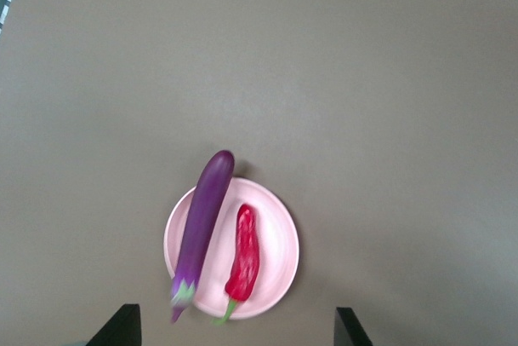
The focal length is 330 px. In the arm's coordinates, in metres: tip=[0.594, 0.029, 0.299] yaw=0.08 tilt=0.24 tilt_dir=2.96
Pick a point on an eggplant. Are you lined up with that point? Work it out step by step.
Eggplant: pixel (204, 227)
Spot straight below the gripper: (302, 239)
Gap right in the picture ≈ -0.120 m
Gap up in the picture ≈ 0.023 m
Picture right, in the arm's axes = (cos(yaw), sin(yaw)) = (cos(0.08), sin(0.08)) = (0.997, 0.080)
Picture up, in the arm's axes = (-sin(yaw), cos(yaw)) = (-0.080, 0.997)
Move = gap right × picture right + gap up × picture up = -0.120 × (0.997, 0.080) + 0.023 × (-0.080, 0.997) = (-0.121, 0.013) m
Target = tip + move = (0.594, 0.029) + (-0.121, 0.013) = (0.473, 0.042) m
Length of the move = √((-0.121)² + 0.013²) = 0.122 m
Lined up (within 0.02 m)? 0.122 ≥ 0.02, so no
